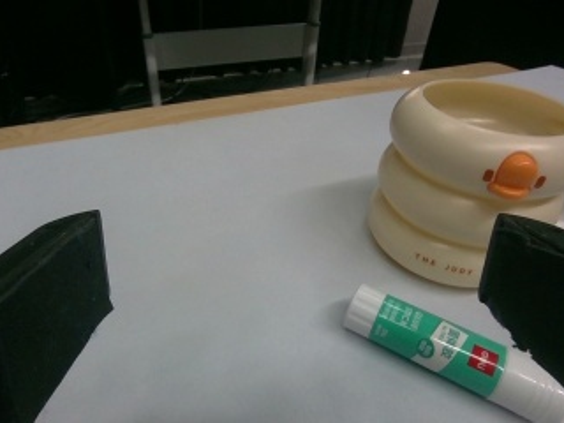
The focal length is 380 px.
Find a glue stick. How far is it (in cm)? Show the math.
Location: (492, 369)
Endpoints: (448, 377), (471, 332)
Size in pixels = sqrt((471 - 448)^2 + (377 - 332)^2) = 51 px
True size: about 2.4 cm
Depth = focal length * true size / size in pixels = 380 * 2.4 / 51 = 17.9 cm
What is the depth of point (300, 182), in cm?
31.9
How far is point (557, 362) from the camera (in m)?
0.071
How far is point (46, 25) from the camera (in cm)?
149.8
